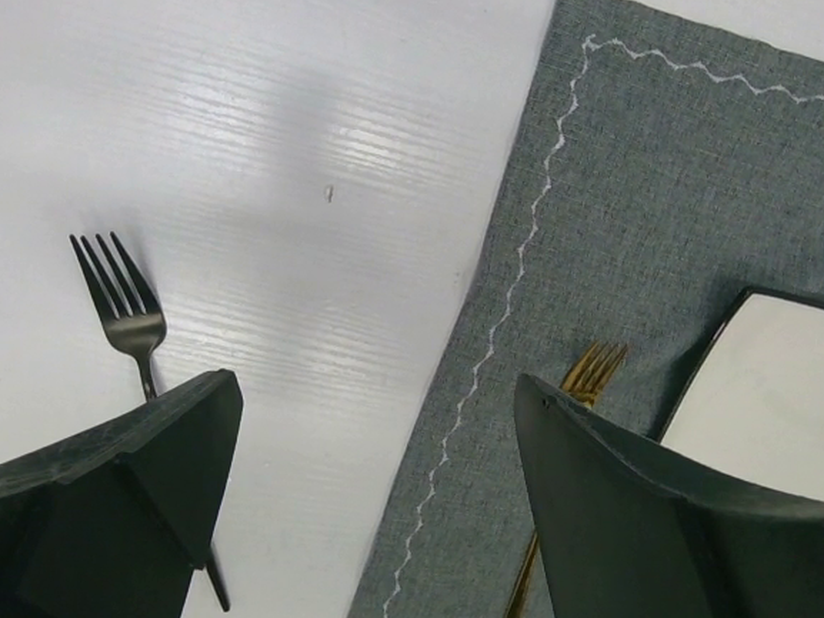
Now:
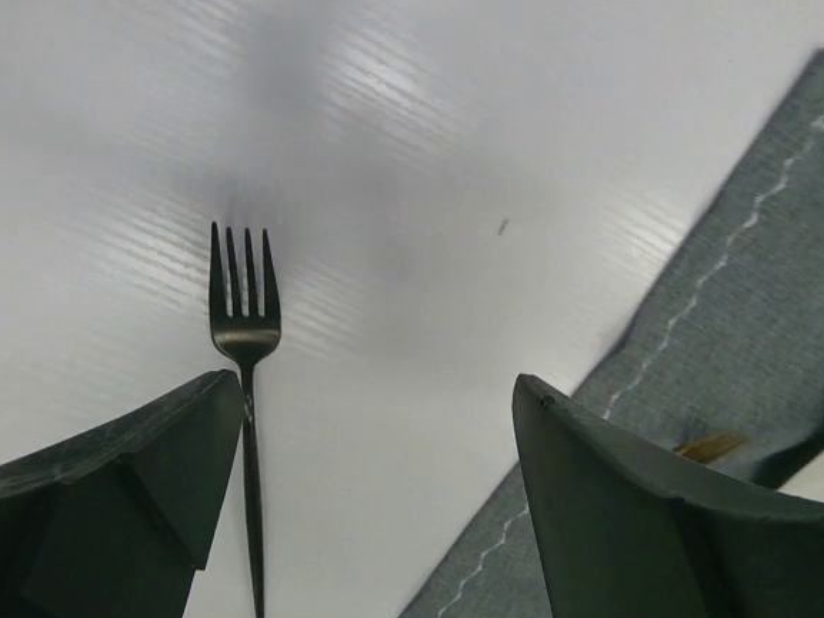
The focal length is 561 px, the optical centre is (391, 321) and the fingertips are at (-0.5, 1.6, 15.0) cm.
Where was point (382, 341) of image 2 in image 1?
[256, 316]
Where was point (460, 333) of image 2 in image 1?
[326, 297]
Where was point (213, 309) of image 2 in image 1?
[101, 312]
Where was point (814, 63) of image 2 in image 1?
out of view
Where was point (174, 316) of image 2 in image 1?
[69, 324]
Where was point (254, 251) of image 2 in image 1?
[114, 255]
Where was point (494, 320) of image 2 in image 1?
[353, 279]
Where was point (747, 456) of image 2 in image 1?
[644, 365]
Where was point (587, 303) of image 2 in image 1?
[434, 248]
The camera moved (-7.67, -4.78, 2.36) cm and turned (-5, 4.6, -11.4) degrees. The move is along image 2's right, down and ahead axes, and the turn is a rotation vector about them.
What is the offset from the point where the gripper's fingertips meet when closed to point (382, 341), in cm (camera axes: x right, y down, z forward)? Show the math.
Same point in image 1: (256, 316)
Lens distortion: small
Without the rotation = (256, 316) rotated by (5, -4.6, 11.4) degrees = (215, 234)
Disparity in x = 215 - 382 = -167 px
Pixels from centre = 215 - 391 = -176 px
Depth = (focal length * move right - pixels from centre * move ahead) / disparity = (561 * (-7.67) - (-176) * 2.36) / (-167) = (-4302.87 - (-415.36)) / (-167) = -3887.51 / (-167) = 23.3 cm
Right of the camera = (x - centre x) * depth / focal length = (382 - 391) * 23.3 / 561 = -0.4 cm
Down from the camera = (y - centre y) * depth / focal length = (341 - 321) * 23.3 / 561 = 0.8 cm
Offset = (right, down, depth) - fingertips = (-0.4, 0.8, 23.3) - (-0.5, 1.6, 15.0) = (0.1, -0.8, 8.3) cm
Between the fingers? no
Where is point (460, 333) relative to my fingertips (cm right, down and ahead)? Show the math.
Same point in image 1: (326, 297)
Lens distortion: small
Without the rotation = (326, 297) rotated by (5, -4.6, 11.4) degrees = (290, 230)
Disparity in x = 290 - 460 = -170 px
Pixels from centre = 290 - 391 = -101 px
Depth = (focal length * move right - pixels from centre * move ahead) / disparity = (561 * (-7.67) - (-101) * 2.36) / (-170) = (-4302.87 - (-238.36)) / (-170) = -4064.51 / (-170) = 23.9 cm
Right of the camera = (x - centre x) * depth / focal length = (460 - 391) * 23.9 / 561 = 2.9 cm
Down from the camera = (y - centre y) * depth / focal length = (333 - 321) * 23.9 / 561 = 0.5 cm
Offset = (right, down, depth) - fingertips = (2.9, 0.5, 23.9) - (-0.5, 1.6, 15.0) = (3.4, -1.1, 8.9) cm
Between the fingers? no
